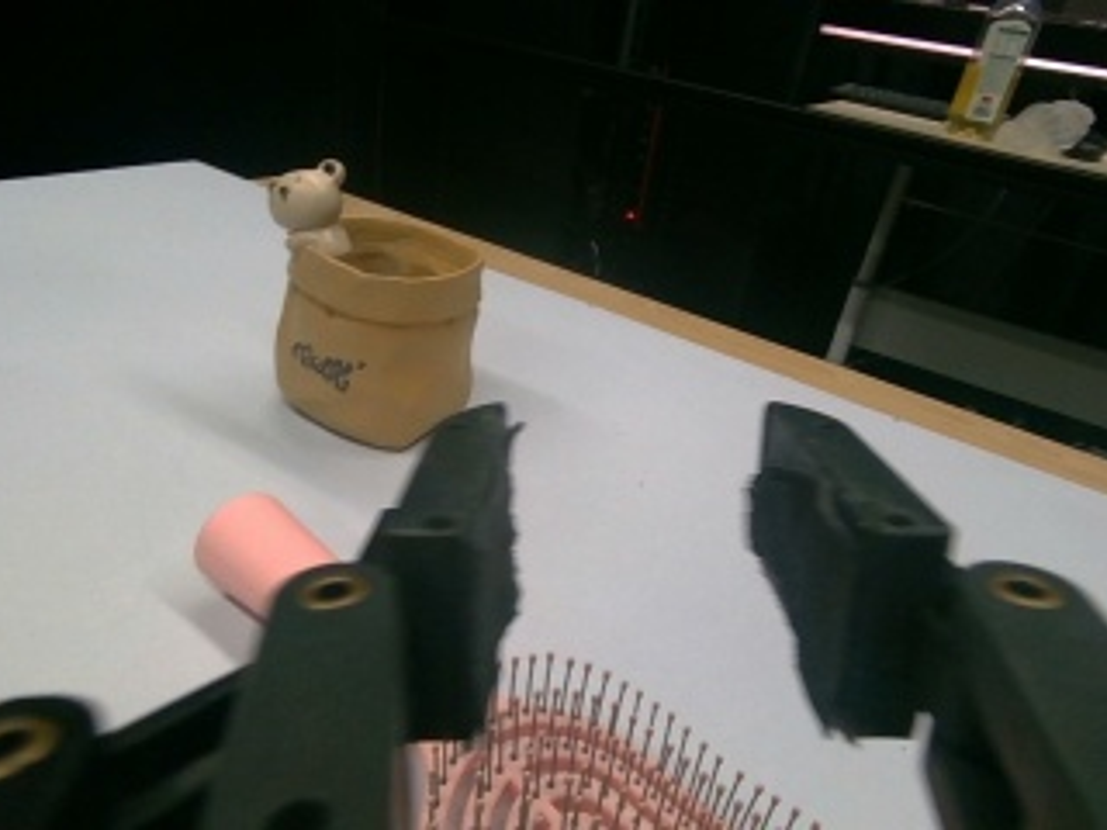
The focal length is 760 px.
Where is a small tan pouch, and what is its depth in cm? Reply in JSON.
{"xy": [378, 319], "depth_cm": 28.5}
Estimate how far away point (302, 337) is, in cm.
30.2
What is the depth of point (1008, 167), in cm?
99.6
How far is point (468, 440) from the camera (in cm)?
9.6
